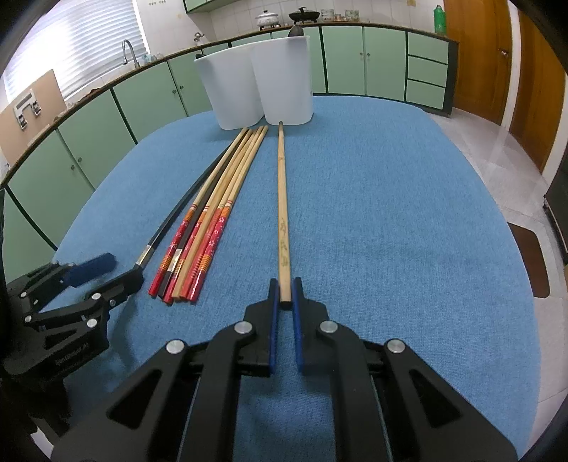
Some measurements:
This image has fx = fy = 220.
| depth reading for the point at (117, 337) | 11.5 centimeters |
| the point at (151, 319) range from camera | 12.3 centimeters |
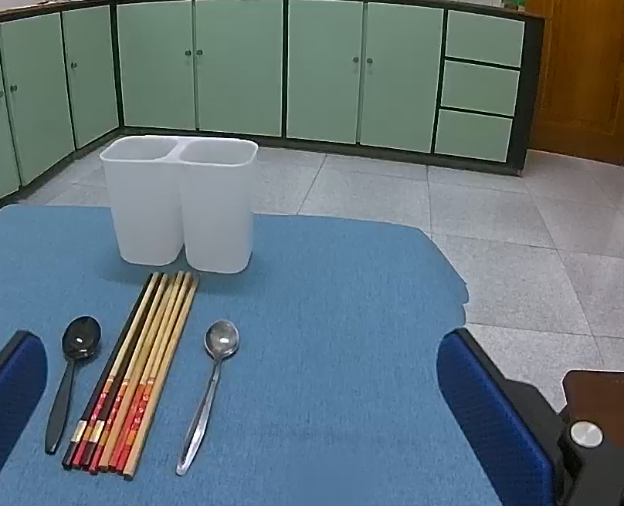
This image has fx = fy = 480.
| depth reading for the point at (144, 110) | 231.4 centimeters |
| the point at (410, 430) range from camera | 32.1 centimeters |
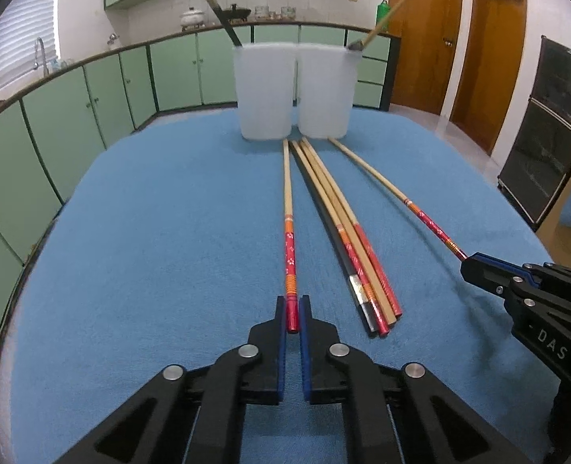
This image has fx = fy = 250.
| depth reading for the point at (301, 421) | 9.5 centimeters |
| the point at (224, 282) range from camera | 15.2 centimeters |
